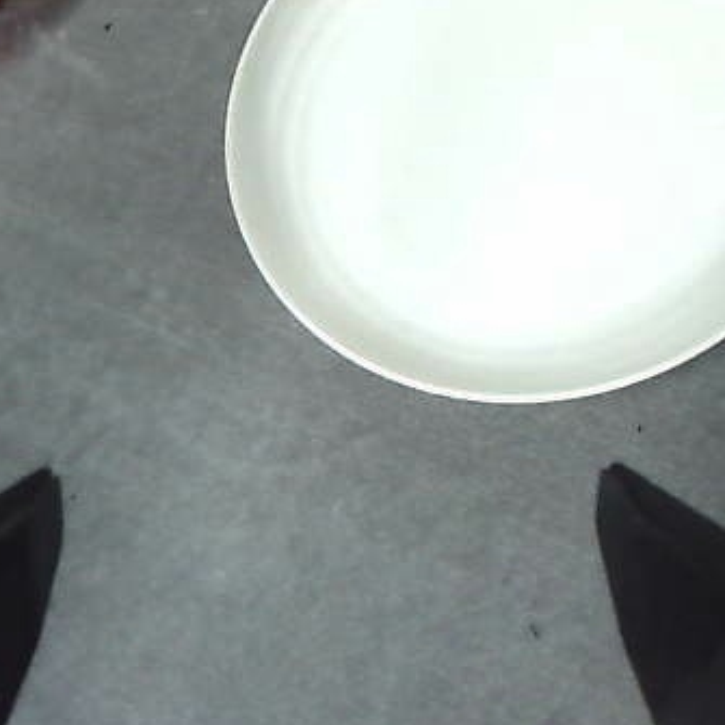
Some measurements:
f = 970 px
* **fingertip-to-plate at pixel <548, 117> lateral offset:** 76 millimeters to the right
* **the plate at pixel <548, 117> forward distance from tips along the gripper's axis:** 229 millimeters
